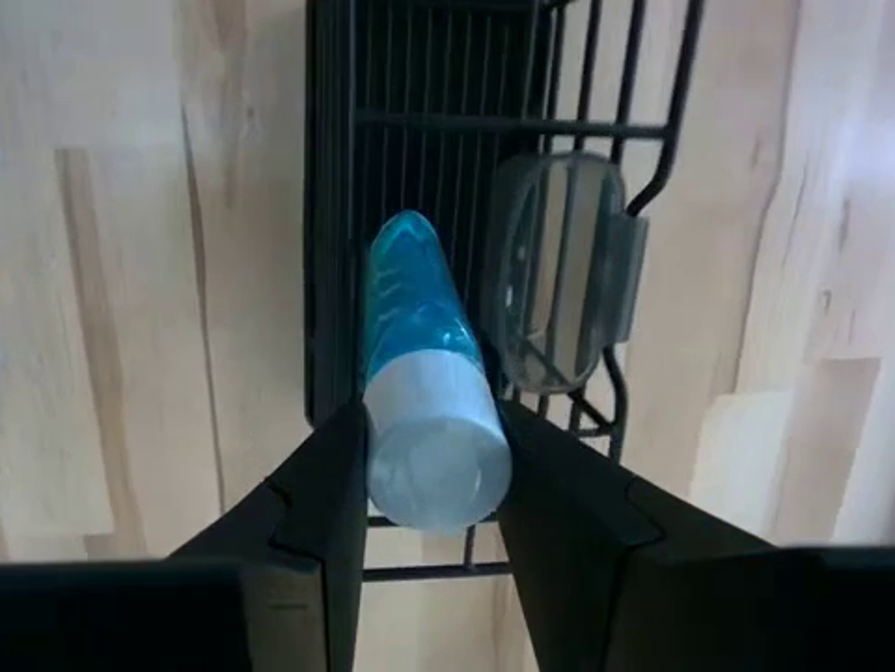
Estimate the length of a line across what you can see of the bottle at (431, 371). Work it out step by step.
Real size ≈ 2.1 cm
Opposite edges: (365, 375), (484, 369)
Size in the image = √((484 - 365)² + (375 - 369)²) = 119 px
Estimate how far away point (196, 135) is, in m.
0.20
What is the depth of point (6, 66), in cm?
19.0
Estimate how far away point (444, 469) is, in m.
0.09
